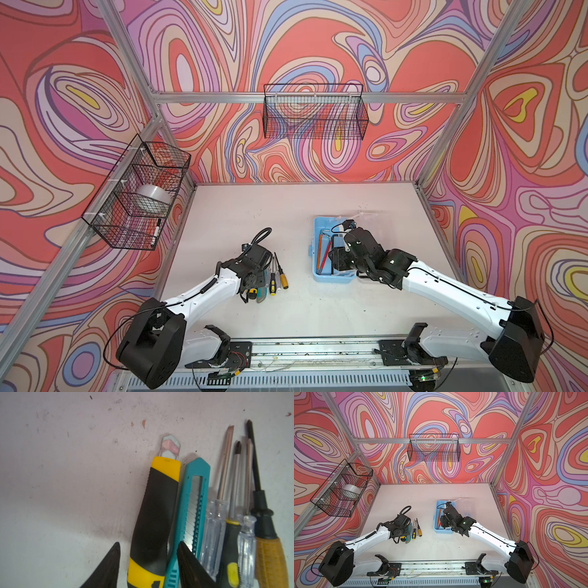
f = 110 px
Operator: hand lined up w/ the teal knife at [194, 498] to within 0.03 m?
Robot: No.
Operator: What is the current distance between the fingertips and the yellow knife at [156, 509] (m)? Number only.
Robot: 0.035
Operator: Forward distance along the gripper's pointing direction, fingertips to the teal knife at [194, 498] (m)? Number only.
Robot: 0.040
